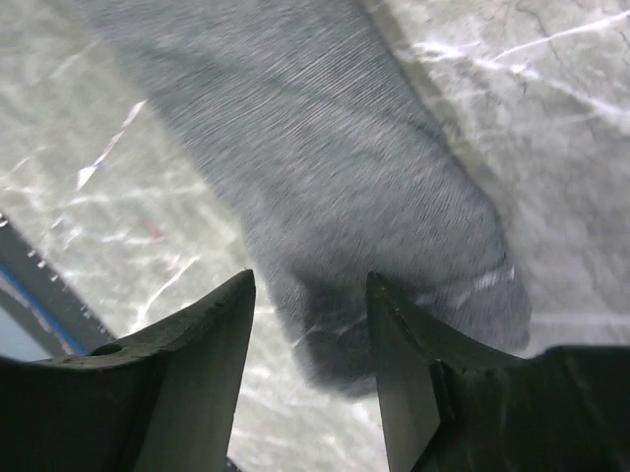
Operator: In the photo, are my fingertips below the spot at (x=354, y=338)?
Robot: no
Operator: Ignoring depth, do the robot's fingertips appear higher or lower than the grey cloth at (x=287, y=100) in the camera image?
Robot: lower
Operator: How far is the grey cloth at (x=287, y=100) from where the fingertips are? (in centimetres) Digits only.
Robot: 7.1
